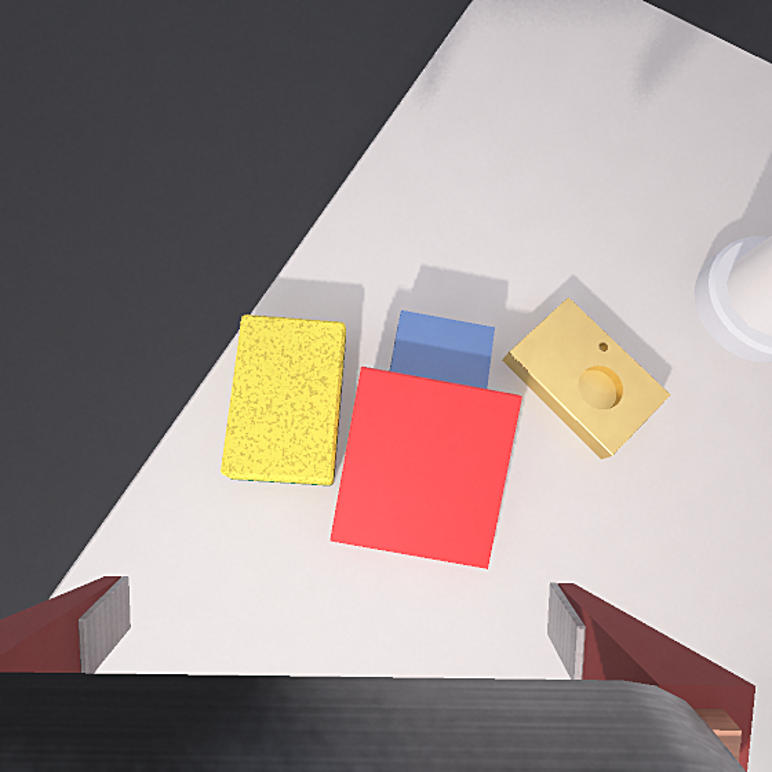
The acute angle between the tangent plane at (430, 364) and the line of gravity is 90 degrees.
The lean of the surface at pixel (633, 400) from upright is 90 degrees.
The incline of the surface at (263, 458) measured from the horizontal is 0 degrees.
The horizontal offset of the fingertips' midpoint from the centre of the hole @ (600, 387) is 19.9 centimeters.
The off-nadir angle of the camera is 16 degrees.
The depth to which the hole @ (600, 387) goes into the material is 1.0 centimeters.
